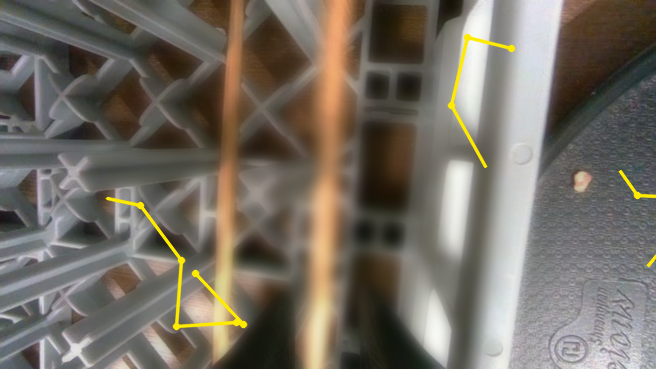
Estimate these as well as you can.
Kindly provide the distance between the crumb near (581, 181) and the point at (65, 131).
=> ~263 millimetres.
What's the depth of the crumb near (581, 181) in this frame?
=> ~147 millimetres.
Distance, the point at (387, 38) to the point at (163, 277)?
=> ~144 millimetres.
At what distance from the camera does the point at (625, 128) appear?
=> ~142 millimetres.
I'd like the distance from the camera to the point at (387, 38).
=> ~154 millimetres.
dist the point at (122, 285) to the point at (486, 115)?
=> ~216 millimetres.
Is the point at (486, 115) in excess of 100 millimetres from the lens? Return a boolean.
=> False
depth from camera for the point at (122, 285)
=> ~197 millimetres.
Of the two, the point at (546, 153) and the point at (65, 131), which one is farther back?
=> The point at (65, 131).
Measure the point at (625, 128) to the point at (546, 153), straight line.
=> ~33 millimetres.
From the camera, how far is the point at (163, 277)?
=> ~137 millimetres.
